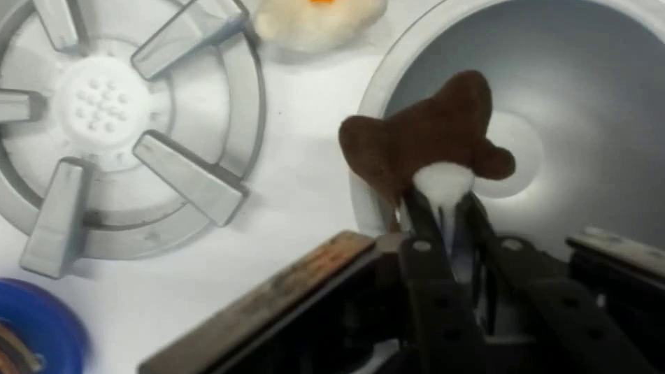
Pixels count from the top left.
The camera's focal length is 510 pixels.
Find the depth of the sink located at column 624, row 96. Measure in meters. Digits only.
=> 0.222
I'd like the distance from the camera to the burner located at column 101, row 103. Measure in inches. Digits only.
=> 8.6
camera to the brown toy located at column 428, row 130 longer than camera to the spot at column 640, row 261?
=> yes
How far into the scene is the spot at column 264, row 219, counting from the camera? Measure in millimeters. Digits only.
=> 238
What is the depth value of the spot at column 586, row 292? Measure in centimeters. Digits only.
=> 9.9
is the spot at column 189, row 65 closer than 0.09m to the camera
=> no
